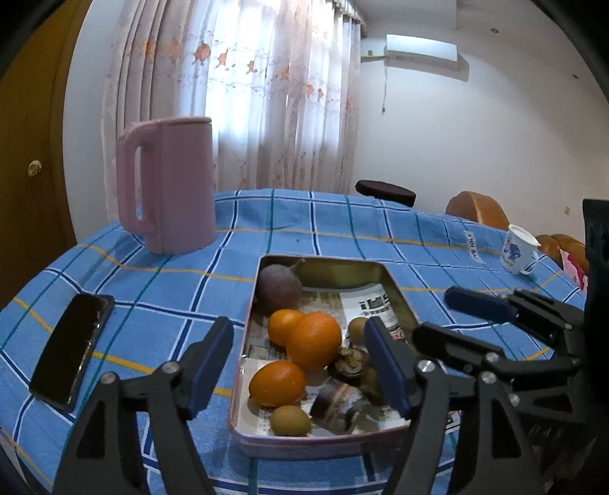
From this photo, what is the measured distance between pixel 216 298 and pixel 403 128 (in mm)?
2654

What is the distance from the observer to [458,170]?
1.937m

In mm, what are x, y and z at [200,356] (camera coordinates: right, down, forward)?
(-39, 38, 81)

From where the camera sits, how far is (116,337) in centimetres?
17.6

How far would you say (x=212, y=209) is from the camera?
37.5 cm

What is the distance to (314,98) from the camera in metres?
1.504

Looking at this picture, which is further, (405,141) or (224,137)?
(405,141)

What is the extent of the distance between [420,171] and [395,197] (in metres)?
0.645

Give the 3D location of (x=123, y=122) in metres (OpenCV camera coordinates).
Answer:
(-0.621, -0.490, 0.540)

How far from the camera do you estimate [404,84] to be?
1.810m

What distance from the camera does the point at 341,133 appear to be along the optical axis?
1998 millimetres

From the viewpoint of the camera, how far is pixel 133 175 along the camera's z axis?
235 mm

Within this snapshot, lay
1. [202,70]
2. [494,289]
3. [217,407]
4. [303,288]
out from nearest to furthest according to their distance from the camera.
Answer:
[217,407] < [303,288] < [494,289] < [202,70]

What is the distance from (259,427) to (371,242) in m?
0.368

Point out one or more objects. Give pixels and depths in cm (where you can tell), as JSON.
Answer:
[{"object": "white printed mug", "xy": [517, 252]}, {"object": "shallow rectangular pink-rimmed tin tray", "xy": [316, 443], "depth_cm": 9.6}, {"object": "stem", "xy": [297, 263], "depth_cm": 26.3}, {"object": "small greenish-brown round fruit", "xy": [290, 419], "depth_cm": 12.0}, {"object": "blue checked cloth", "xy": [159, 300], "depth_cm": 23.5}, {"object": "tall pink plastic jug", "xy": [167, 181], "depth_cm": 28.7}]

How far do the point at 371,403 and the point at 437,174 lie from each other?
8.656ft

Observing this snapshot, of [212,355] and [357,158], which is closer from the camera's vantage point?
[212,355]

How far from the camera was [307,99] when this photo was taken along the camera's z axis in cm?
142.6
